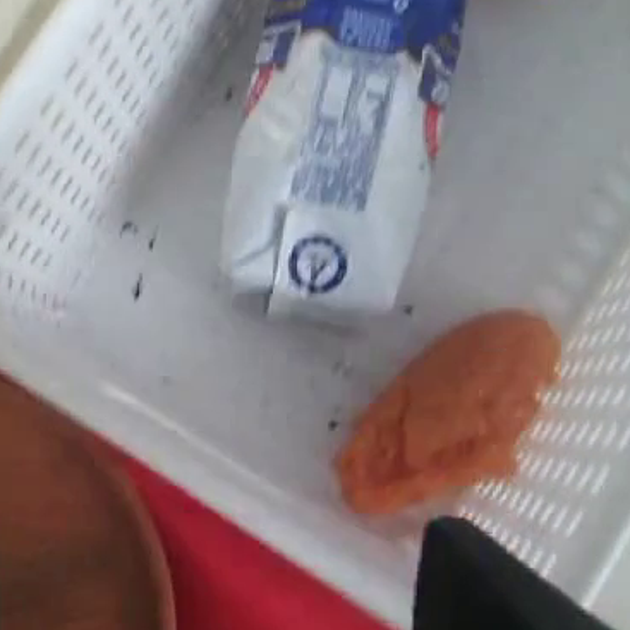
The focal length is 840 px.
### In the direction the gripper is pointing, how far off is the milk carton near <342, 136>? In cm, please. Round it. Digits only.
10

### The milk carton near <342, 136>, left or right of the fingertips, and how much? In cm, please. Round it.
3 right

